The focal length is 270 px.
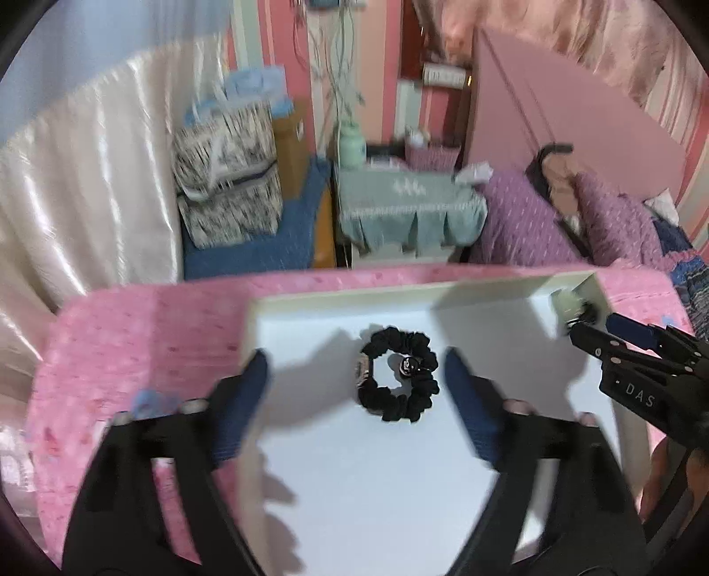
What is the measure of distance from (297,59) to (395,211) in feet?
1.980

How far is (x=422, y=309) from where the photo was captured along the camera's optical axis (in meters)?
0.213

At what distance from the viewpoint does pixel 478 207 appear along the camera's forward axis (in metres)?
0.772

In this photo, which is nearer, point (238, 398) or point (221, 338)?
point (238, 398)

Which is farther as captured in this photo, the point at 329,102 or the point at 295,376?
the point at 329,102

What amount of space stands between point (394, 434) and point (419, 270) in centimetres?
14.3

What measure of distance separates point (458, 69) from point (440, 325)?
0.914 meters

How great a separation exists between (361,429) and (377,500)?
0.174ft

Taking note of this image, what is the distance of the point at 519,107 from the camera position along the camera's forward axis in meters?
0.662

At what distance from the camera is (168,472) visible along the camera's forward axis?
13.1 centimetres

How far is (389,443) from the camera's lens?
0.162 metres

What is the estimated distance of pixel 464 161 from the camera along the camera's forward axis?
2.765ft

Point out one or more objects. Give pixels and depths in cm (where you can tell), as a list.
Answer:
- white tray [510,288]: 20.9 cm
- black scrunchie bracelet [398,373]

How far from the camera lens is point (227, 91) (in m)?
0.640

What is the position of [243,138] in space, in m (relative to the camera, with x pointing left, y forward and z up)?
(0.234, 0.486, 0.305)

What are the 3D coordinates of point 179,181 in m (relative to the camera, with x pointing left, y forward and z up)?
(0.396, 0.500, 0.230)

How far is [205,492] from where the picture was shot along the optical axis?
1.60 inches

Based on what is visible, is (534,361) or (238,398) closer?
(238,398)
